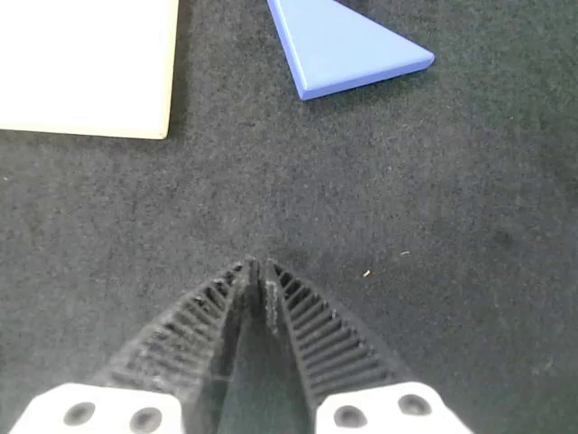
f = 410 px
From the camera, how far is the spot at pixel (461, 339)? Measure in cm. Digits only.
14.2
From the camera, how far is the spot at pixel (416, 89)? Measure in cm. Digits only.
15.0
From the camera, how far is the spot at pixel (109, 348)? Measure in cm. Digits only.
14.1
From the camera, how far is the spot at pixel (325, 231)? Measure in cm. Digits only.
14.5
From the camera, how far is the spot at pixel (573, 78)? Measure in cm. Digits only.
15.1
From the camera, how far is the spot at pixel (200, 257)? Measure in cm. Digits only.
14.4
